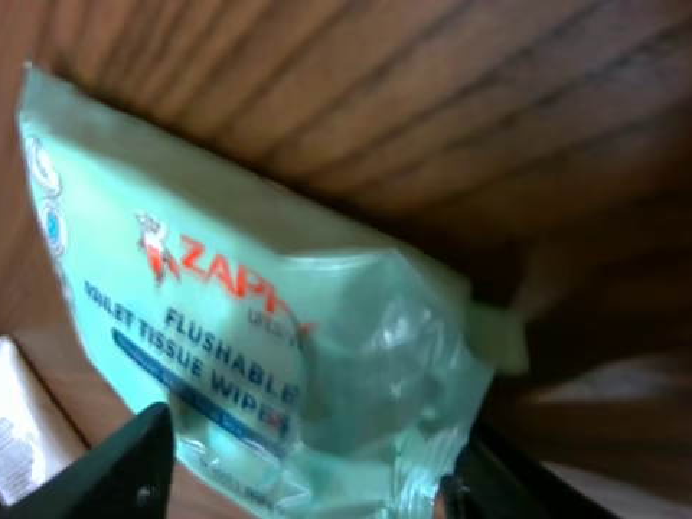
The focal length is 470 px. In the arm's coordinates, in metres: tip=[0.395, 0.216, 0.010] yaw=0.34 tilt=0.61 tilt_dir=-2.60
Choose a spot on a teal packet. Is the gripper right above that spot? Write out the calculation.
Teal packet: at (265, 317)
Where the gripper would land: (303, 429)
Error right in the picture ~ -0.005 m
Error up in the picture ~ 0.029 m
Picture right, in the arm's axes = (cos(yaw), sin(yaw)) = (cos(0.34), sin(0.34)) = (0.943, 0.333)
Picture up, in the arm's axes = (-sin(yaw), cos(yaw)) = (-0.333, 0.943)
Move = error right * picture right + error up * picture up = -0.005 * (0.943, 0.333) + 0.029 * (-0.333, 0.943) = (-0.014, 0.026) m
Target = tip + move = (0.395, 0.216) + (-0.014, 0.026) = (0.381, 0.242) m
Distance to move = sqrt((-0.014)**2 + 0.026**2) = 0.030 m
Lined up (within 0.02 m)? 0.030 >= 0.02, so no
